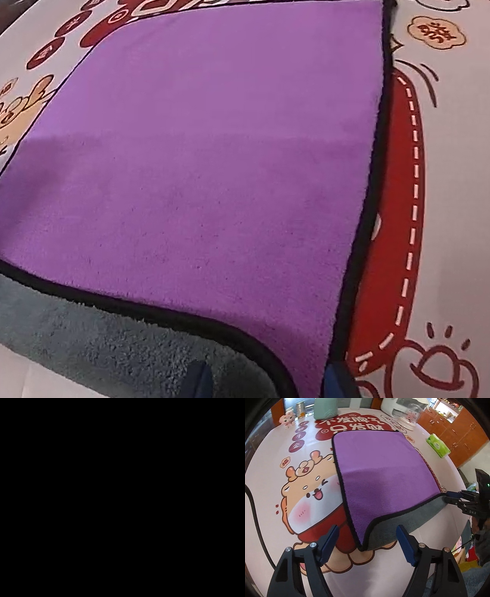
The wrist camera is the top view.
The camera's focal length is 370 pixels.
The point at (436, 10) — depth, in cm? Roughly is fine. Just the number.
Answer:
27
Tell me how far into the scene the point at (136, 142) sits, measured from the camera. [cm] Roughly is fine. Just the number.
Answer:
23
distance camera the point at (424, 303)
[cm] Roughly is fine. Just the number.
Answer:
14
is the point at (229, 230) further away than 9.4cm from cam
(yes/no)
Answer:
yes
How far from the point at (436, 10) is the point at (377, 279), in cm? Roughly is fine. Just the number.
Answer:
28
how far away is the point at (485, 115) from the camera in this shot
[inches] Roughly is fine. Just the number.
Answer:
8
